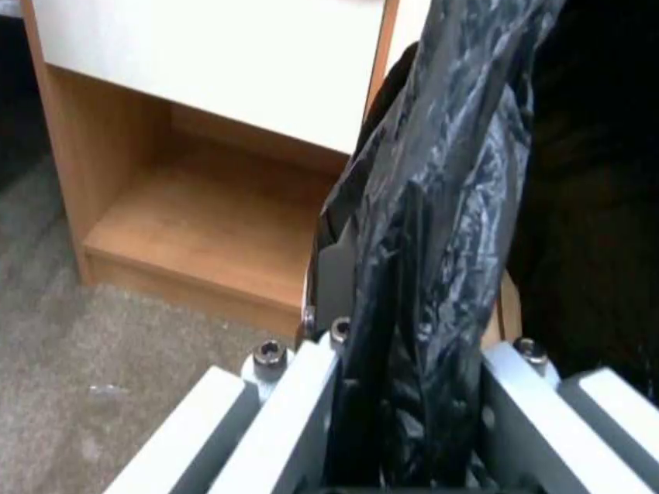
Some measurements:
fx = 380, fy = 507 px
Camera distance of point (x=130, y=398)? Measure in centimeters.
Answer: 49.3 centimeters
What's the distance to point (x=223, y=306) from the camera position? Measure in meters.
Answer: 0.580 meters
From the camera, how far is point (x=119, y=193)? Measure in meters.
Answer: 0.613 meters
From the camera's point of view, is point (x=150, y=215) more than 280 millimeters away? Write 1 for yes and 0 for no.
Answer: 1
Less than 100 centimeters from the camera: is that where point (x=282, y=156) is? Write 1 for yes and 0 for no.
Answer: 1
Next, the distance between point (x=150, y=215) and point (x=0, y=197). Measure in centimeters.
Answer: 29.2 centimeters
